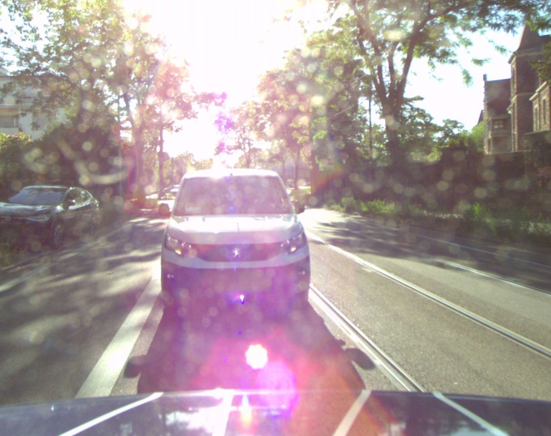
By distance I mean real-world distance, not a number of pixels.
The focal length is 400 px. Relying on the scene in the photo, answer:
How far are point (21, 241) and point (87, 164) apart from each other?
18643 mm

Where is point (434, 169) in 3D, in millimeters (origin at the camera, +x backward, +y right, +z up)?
(-19727, 7213, 2323)

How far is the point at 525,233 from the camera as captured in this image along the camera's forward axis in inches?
382

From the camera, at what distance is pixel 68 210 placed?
34.2ft

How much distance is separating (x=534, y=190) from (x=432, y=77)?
777 centimetres

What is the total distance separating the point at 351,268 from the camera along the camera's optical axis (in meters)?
8.02

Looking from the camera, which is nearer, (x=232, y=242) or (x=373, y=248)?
(x=232, y=242)

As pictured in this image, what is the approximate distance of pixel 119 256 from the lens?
9481 mm

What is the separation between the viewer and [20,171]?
65.9ft

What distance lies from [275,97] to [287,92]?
487 cm

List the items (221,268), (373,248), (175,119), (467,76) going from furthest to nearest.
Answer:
(175,119) > (467,76) > (373,248) > (221,268)

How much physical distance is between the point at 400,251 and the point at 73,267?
7603 mm

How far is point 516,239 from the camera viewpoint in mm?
9952

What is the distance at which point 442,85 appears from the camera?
19.3 metres

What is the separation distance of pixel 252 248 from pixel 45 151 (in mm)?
26362

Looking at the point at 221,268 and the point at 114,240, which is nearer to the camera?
the point at 221,268

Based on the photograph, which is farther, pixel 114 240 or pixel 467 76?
pixel 467 76

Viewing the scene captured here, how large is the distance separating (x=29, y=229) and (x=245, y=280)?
7.39 metres

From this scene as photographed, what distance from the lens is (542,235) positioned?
9.36 m

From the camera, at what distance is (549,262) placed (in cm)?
883

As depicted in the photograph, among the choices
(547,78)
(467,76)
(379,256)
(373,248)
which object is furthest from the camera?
(467,76)

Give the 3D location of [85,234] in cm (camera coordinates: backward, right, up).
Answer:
(-1193, -593, -50)

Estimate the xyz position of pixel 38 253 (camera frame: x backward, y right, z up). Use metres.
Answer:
(-9.84, -6.14, -0.91)
